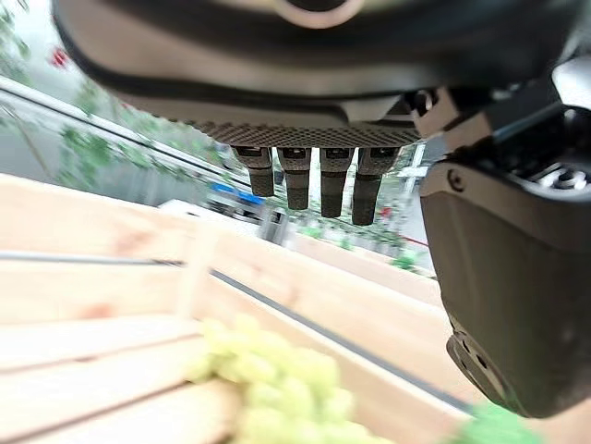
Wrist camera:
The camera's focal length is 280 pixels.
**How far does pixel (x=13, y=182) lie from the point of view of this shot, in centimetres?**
26.7 cm.

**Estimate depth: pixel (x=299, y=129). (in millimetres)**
68 mm.

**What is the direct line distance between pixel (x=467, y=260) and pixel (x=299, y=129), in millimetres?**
51 mm.

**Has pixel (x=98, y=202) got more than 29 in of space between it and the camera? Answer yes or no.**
No.

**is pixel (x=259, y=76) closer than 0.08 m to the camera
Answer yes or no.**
Yes.

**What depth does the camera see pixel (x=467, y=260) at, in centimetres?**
6.7 cm.

